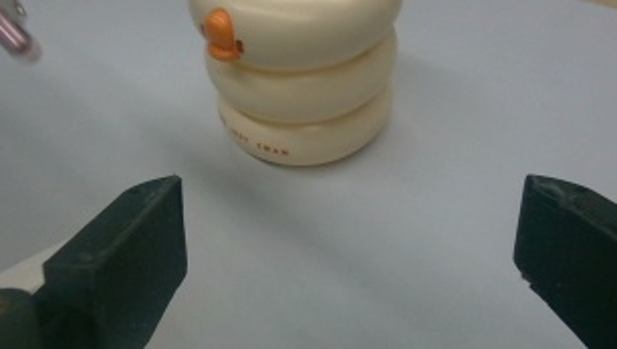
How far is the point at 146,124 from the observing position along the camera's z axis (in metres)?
0.28

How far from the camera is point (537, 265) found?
3.53 inches

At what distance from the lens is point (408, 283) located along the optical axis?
20.0 cm

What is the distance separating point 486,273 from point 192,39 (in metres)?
0.27

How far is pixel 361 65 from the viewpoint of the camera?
20.1 cm

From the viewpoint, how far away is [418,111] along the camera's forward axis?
272 millimetres

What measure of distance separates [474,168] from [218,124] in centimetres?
15.5

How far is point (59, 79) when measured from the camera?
1.033 ft

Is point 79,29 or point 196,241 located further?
point 79,29

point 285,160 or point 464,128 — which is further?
point 464,128

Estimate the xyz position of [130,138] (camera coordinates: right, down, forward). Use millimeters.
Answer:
(-111, -23, 272)

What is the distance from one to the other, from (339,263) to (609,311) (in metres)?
0.14

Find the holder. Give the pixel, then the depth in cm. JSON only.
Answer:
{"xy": [303, 61], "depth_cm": 18.6}

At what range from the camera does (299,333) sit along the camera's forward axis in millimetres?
189

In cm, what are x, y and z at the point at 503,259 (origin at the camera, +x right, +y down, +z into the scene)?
(9.1, 4.0, 20.5)

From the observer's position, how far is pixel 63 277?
0.205ft

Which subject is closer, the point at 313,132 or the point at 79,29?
the point at 313,132
